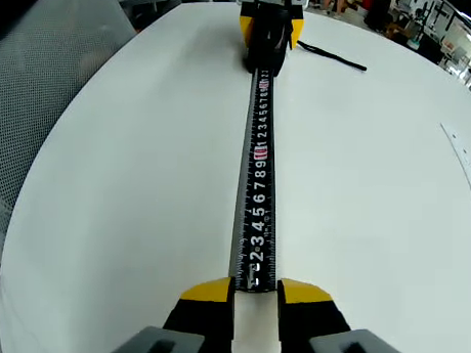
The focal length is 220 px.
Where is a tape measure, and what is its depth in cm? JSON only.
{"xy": [256, 252], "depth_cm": 13.3}
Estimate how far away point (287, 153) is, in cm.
18.8
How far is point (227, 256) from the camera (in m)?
0.137
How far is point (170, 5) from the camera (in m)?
1.263
